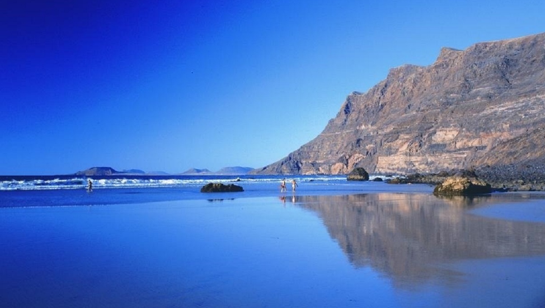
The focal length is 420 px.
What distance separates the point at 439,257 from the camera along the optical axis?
8902 millimetres

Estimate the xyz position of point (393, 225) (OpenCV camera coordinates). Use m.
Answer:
(4.12, 2.43, 14.15)

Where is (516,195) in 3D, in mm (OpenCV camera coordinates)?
(14556, 2463, 24688)

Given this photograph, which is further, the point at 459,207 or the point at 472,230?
the point at 459,207

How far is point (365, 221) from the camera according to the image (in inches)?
605

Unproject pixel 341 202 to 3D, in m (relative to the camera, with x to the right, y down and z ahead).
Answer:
(4.22, 2.96, 25.55)

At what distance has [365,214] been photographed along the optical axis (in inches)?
693

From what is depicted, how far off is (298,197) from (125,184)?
150 ft

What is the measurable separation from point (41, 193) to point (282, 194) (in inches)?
1003

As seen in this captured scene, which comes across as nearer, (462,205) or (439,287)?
(439,287)

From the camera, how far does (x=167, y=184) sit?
228ft

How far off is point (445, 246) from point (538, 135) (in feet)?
170

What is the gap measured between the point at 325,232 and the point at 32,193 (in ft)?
131

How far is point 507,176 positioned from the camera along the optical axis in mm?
43971

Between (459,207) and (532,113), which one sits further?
(532,113)

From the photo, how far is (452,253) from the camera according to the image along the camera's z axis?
9.28 meters

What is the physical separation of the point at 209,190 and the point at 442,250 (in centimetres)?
3276

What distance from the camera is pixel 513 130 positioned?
7862 centimetres

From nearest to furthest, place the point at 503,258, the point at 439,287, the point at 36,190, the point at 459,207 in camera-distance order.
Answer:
the point at 439,287
the point at 503,258
the point at 459,207
the point at 36,190

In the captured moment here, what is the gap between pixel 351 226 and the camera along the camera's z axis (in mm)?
14110

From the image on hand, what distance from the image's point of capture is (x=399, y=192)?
36.2 meters

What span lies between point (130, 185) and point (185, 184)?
8.43 meters

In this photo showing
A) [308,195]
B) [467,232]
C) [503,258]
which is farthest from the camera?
[308,195]
